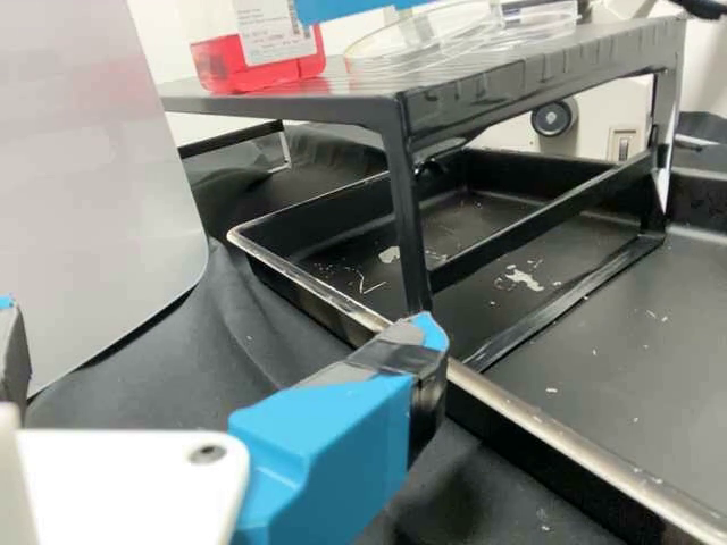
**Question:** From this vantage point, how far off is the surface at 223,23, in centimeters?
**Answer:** 32.3 centimeters

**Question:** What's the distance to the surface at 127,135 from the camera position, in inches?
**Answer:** 14.6 inches

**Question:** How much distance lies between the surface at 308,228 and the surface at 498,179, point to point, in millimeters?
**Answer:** 214 millimeters

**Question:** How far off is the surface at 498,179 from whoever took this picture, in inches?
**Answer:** 21.3 inches

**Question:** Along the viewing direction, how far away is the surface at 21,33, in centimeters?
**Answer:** 30.8 centimeters

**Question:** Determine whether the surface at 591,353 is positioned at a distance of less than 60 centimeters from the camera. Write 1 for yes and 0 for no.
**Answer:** 1

